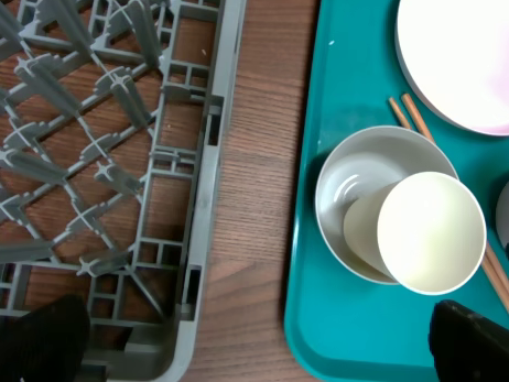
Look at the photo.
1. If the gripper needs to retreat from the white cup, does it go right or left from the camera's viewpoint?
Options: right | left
left
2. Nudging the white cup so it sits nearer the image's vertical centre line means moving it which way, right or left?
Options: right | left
left
